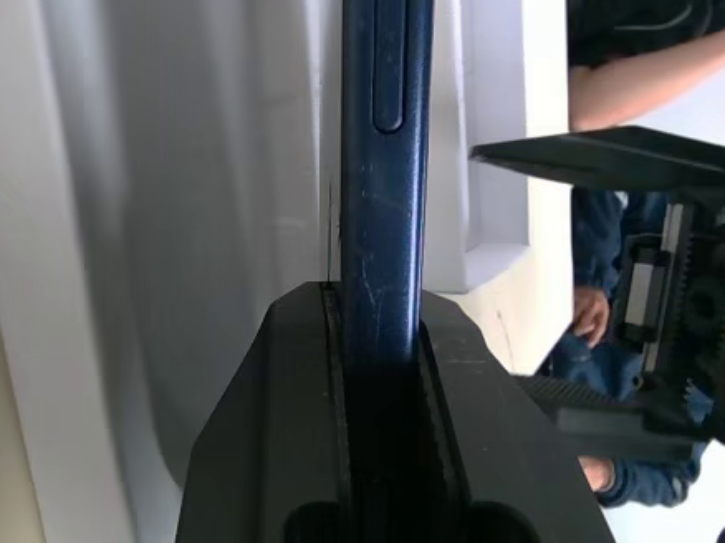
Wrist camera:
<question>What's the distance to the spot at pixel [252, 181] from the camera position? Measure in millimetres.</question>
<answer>140 millimetres.</answer>
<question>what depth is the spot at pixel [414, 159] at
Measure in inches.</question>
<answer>2.8 inches or so.</answer>
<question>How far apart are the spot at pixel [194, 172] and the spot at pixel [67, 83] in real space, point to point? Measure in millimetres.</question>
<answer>37 millimetres or so.</answer>
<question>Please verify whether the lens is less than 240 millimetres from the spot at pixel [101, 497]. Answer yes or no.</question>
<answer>Yes</answer>
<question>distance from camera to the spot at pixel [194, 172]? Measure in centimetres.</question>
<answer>The camera is 12.6 centimetres from the spot at pixel [194, 172].</answer>
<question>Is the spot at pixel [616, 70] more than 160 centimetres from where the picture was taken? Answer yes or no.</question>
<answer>No</answer>
